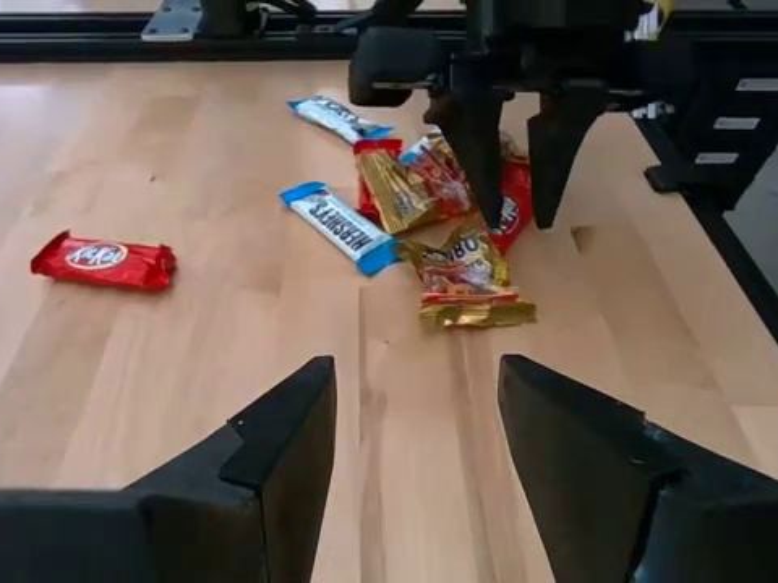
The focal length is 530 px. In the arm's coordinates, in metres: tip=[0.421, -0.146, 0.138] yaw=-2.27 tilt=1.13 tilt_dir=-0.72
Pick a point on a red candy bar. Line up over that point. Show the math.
Red candy bar: pixel (94, 261)
Spot straight below the gripper: below the image
Offset right in the image ≈ -0.170 m
Offset up in the image ≈ 0.172 m
Image right, in the arm's axes = (cos(yaw), sin(yaw)) = (cos(-2.27), sin(-2.27)) = (-0.644, -0.765)
Image up, in the arm's axes = (-sin(yaw), cos(yaw)) = (0.765, -0.644)
Move = offset right × image right + offset up × image up = -0.170 × (-0.644, -0.765) + 0.172 × (0.765, -0.644) = (0.241, 0.019) m
Target = tip + move = (0.421, -0.146) + (0.241, 0.019) = (0.662, -0.127) m
Length of the move = √(0.241² + 0.019²) = 0.242 m
Already lined up (within 0.02 m)? 0.242 ≥ 0.02, so no
